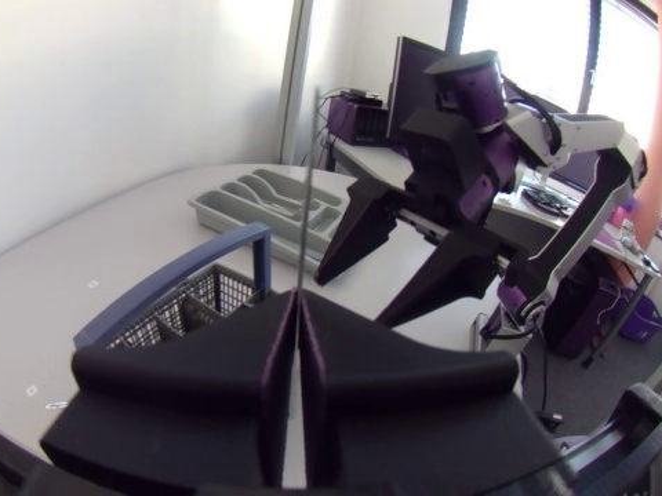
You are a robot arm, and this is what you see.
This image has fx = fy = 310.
Estimate how far from the lens the surface at 522,252 is. Answer in millimetres. Answer in JSON.

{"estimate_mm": 175}

How far into the scene is the grey compartmented drawer organizer at 257,200, counting from the camera, in millimetres? Answer in JSON.

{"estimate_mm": 718}

Distance to the surface at 166,120 exceeds distance to the surface at 509,155 by how much, in millimetres? Answer in JSON.

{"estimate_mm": 530}

